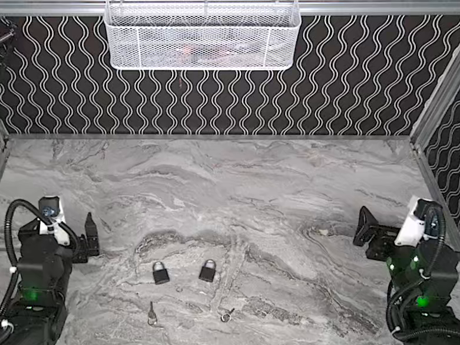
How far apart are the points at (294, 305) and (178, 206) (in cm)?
35.8
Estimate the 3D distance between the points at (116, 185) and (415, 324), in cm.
73.0
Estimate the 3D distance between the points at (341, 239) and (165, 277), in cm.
41.8
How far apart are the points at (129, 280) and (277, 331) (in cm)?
32.7
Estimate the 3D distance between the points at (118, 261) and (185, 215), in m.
0.192
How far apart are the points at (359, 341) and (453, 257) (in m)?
0.306
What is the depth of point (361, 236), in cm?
79.8
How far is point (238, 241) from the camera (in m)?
1.019
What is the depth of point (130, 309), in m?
0.921
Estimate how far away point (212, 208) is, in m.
1.079
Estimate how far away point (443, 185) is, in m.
1.153
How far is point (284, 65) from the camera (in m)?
0.929
